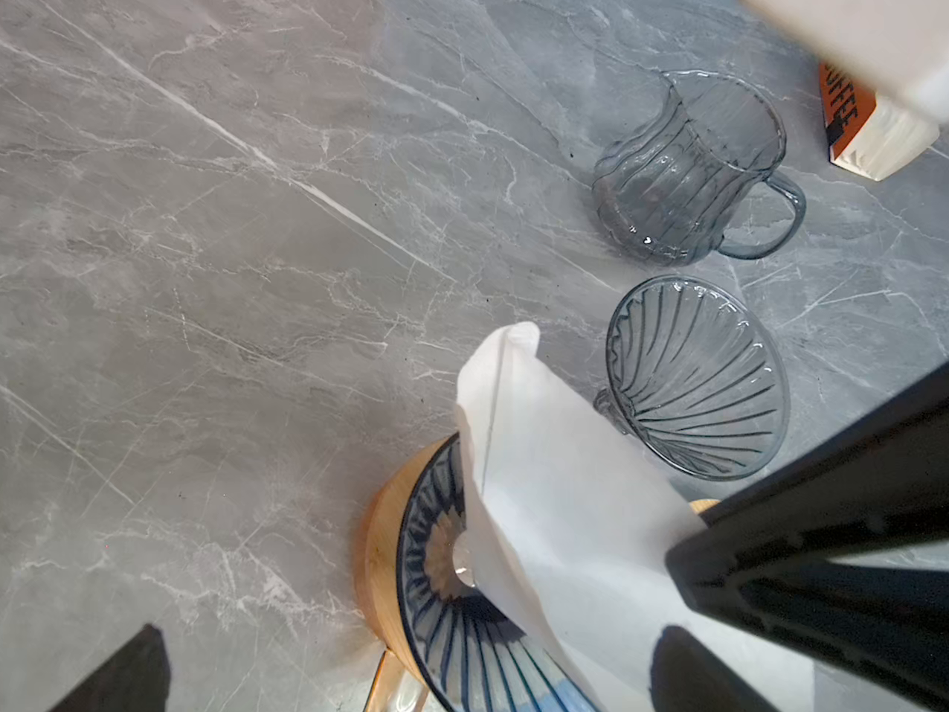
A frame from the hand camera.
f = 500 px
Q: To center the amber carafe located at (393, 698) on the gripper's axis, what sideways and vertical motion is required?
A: 0.7 centimeters to the left; 11.9 centimeters down
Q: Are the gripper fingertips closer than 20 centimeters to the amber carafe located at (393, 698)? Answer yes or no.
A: Yes
